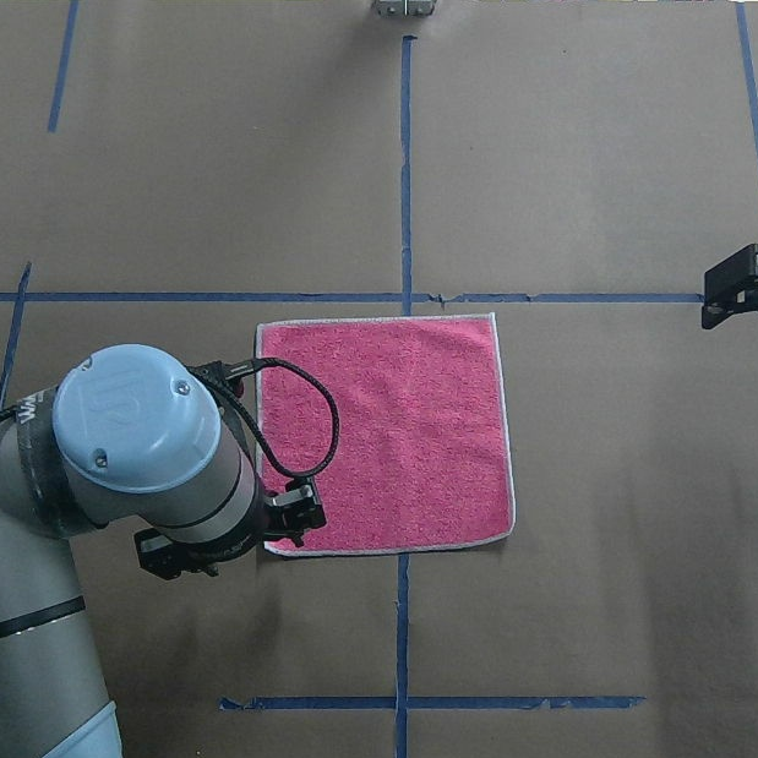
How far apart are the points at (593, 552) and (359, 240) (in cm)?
40.8
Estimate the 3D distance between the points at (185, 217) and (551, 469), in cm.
47.7
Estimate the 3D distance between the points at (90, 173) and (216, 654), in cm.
54.1
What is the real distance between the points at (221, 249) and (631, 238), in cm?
44.2
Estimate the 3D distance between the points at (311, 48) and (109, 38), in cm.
23.7
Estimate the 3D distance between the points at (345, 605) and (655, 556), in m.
0.292
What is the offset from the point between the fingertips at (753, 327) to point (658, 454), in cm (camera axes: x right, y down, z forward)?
-5.4, 11.6, 10.4
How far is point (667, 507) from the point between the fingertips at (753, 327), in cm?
19.3
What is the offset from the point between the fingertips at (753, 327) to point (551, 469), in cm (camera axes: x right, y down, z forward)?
-15.9, 13.0, 9.7
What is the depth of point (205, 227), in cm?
92.7
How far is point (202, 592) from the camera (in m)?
0.789
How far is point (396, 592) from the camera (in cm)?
79.0
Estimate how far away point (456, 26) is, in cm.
102.5
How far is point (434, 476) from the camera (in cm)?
82.6
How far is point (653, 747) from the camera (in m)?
0.743
